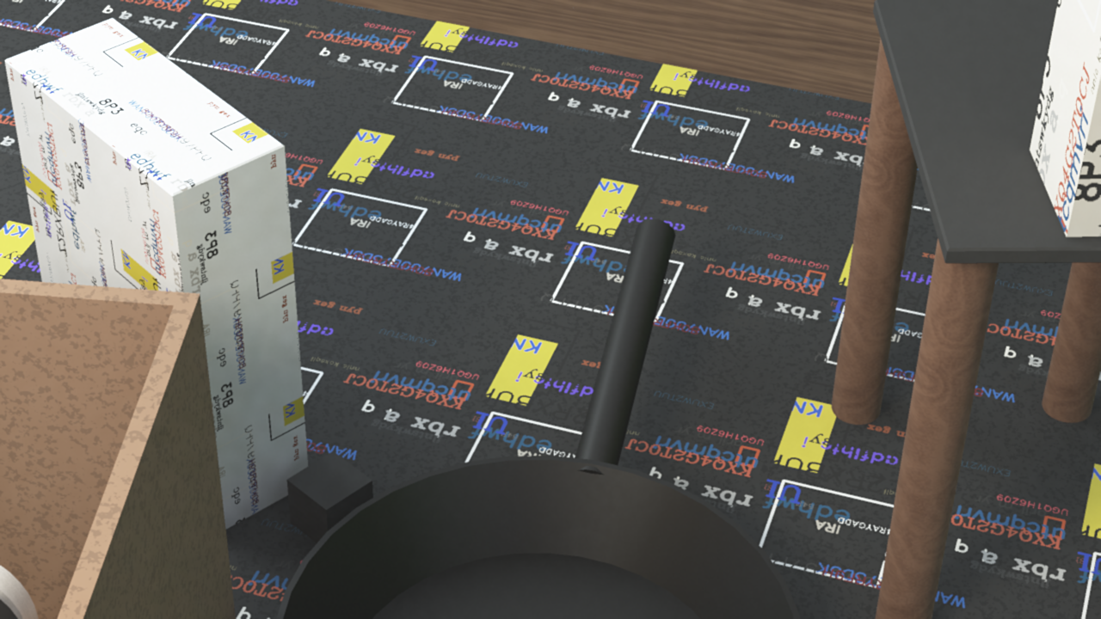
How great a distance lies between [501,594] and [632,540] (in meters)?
0.07

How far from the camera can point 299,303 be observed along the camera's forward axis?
122.0 cm

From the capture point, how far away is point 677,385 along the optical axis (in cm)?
117.0

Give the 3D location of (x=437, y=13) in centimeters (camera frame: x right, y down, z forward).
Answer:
(-16.2, -42.6, 307.3)

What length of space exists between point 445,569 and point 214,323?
170 millimetres

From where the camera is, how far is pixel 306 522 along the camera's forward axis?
1069mm

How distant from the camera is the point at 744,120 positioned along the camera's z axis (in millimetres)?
1373

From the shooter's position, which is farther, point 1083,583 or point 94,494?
point 1083,583

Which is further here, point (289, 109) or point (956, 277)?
point (289, 109)

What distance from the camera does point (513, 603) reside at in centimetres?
103.6

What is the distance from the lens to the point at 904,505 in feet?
3.20

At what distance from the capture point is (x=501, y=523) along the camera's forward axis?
3.475 feet

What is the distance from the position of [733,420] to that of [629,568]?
0.13 meters

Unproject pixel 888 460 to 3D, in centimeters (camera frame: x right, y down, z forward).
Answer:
(17.8, 7.9, 112.6)

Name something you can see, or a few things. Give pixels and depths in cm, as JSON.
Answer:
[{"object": "box", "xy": [172, 223], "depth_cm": 95.2}]

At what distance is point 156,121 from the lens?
983mm

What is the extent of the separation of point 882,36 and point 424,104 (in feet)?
1.47

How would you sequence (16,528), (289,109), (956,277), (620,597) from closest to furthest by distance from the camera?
(956,277) < (16,528) < (620,597) < (289,109)
